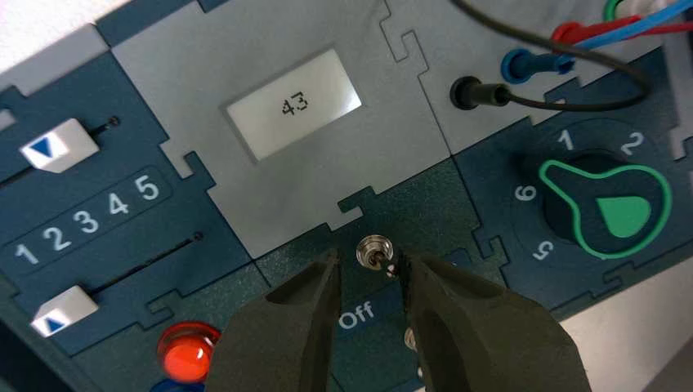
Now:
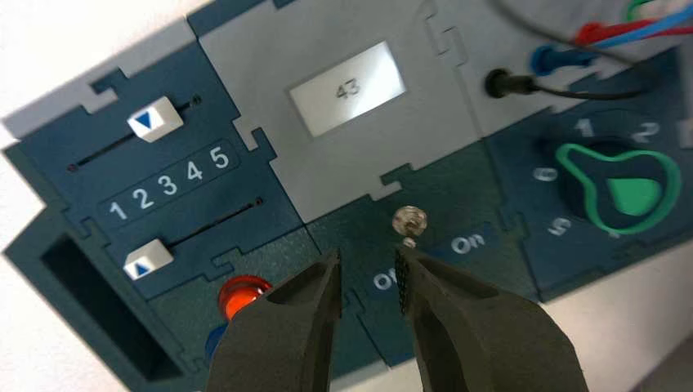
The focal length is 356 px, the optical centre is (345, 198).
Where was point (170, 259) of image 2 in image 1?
[94, 307]
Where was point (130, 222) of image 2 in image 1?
[42, 267]
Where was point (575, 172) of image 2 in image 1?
[557, 191]
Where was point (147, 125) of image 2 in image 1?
[47, 154]
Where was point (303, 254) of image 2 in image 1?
[254, 293]
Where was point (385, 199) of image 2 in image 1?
[345, 228]
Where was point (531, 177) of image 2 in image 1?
[508, 197]
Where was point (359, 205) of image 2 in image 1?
[314, 236]
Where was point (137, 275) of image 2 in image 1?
[49, 331]
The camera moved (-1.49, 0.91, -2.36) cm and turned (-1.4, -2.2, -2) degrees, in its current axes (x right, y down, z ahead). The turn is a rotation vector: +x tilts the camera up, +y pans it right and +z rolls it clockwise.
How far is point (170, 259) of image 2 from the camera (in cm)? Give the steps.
Match in image 1: (94, 307)
Lens distortion: small
With the camera's turn undone = (94, 307) rotated by (1.4, 2.2, 2) degrees = (112, 287)
Parallax in x = 112 - 170 = -58 px
Pixels from centre = 112 - 345 = -233 px
Depth = (focal length * move right - pixels from centre * move ahead) / parallax = (356 * (-1.49) - (-233) * (-2.36)) / (-58) = (-530.44 - 549.88) / (-58) = -1080.32 / (-58) = 18.6 cm
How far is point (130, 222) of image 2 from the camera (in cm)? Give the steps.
Match in image 1: (42, 267)
Lens distortion: small
With the camera's turn undone = (42, 267) rotated by (1.4, 2.2, 2) degrees = (64, 246)
Parallax in x = 64 - 130 = -66 px
Pixels from centre = 64 - 345 = -281 px
Depth = (focal length * move right - pixels from centre * move ahead) / parallax = (356 * (-1.49) - (-281) * (-2.36)) / (-66) = (-530.44 - 663.16) / (-66) = -1193.6 / (-66) = 18.1 cm
